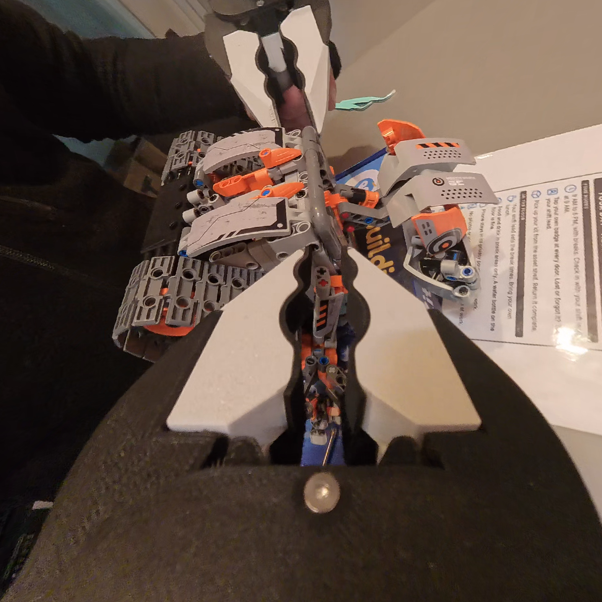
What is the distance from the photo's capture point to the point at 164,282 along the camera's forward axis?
0.158 m

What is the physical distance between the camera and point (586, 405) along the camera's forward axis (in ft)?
0.536

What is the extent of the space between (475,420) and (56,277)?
1.110 ft

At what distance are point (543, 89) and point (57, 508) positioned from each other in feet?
1.268

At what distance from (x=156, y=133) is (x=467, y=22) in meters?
0.416

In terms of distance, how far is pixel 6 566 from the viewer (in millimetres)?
2034

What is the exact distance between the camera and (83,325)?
30.5 cm

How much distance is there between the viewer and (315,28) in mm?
199

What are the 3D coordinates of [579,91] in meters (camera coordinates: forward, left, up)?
(0.221, -0.230, 0.173)

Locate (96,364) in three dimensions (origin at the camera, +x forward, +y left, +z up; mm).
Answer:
(317, 191, -58)

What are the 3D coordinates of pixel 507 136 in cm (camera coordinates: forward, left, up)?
(25.0, -18.6, 14.9)

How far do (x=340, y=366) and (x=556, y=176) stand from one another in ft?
0.712

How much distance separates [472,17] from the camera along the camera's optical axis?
332mm

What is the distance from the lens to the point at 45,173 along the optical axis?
309 millimetres

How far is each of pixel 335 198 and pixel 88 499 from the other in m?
0.164

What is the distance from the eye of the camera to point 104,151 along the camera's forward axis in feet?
8.244

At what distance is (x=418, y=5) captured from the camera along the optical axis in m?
0.649

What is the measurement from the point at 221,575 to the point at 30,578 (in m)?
0.028
